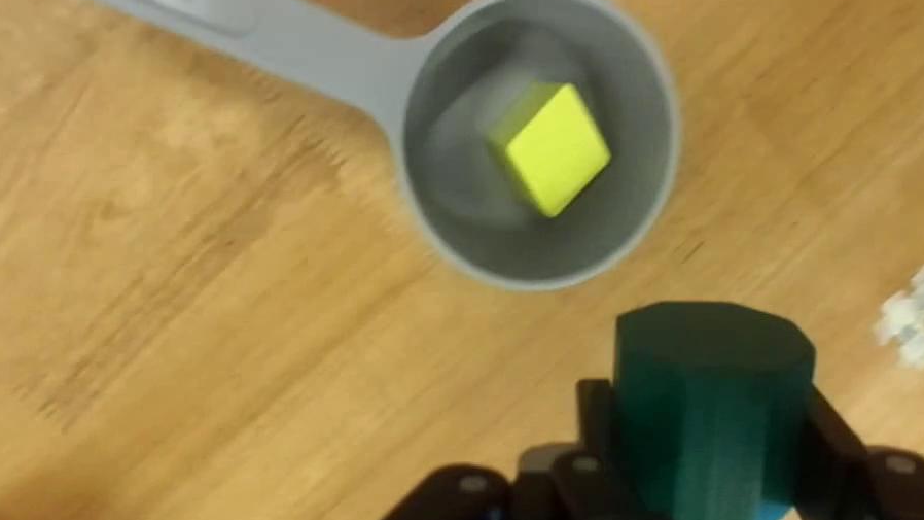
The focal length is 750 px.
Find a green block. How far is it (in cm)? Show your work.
Location: (712, 356)
Endpoints: (614, 416), (801, 428)
Span in pixels = sqrt((801 - 614)**2 + (428 - 416)**2) = 187 px
Real span ~ 3.5 cm
Depth = focal length * real span / span in pixels = 750 * 3.5 / 187 = 14.0 cm
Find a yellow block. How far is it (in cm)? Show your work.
Location: (547, 140)
Endpoints: (511, 174), (591, 116)
Span in pixels = sqrt((591 - 511)**2 + (174 - 116)**2) = 99 px
Real span ~ 3.2 cm
Depth = focal length * real span / span in pixels = 750 * 3.2 / 99 = 24.2 cm
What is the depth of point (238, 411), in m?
0.280
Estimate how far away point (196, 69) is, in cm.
23.7
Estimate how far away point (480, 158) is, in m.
0.270
